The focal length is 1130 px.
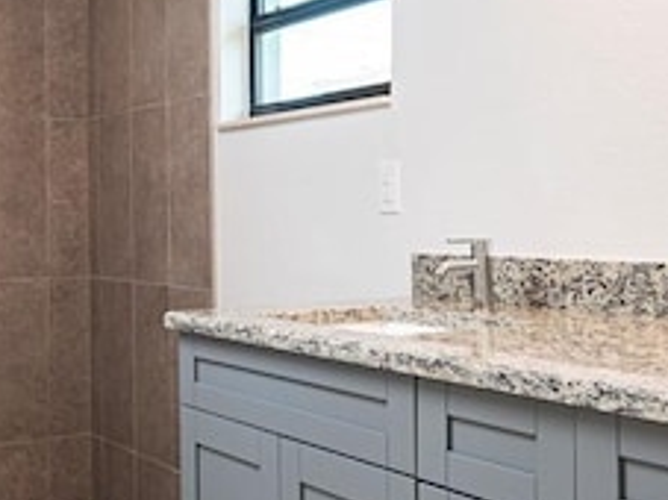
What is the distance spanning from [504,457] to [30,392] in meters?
3.04

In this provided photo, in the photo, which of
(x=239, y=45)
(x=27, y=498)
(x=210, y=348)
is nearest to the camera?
(x=210, y=348)

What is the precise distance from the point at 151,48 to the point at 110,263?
839 mm

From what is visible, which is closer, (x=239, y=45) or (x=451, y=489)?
(x=451, y=489)

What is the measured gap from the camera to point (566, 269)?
87.6 inches

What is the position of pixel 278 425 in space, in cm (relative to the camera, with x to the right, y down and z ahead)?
(-10, 30, 198)

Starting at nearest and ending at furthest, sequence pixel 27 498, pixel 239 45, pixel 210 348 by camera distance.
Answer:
pixel 210 348 → pixel 239 45 → pixel 27 498

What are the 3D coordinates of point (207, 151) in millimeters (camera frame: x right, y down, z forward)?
(-396, -309, 3516)

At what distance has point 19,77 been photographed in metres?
4.17

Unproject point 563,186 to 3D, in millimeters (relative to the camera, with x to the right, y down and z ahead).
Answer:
(454, -127, 2252)

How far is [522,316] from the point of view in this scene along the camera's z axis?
7.08 ft

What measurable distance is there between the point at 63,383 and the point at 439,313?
238cm

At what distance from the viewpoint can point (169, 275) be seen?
3766 mm

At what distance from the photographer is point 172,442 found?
12.4 feet

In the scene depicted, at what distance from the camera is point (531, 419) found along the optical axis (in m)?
1.49

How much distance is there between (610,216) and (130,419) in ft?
7.81

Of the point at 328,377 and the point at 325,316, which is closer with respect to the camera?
the point at 328,377

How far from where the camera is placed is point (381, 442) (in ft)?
5.72

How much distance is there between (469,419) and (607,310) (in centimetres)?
65

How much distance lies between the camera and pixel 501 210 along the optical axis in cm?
239

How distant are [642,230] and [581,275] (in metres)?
0.16

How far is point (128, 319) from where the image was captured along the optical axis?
4051 mm

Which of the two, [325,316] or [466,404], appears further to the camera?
[325,316]
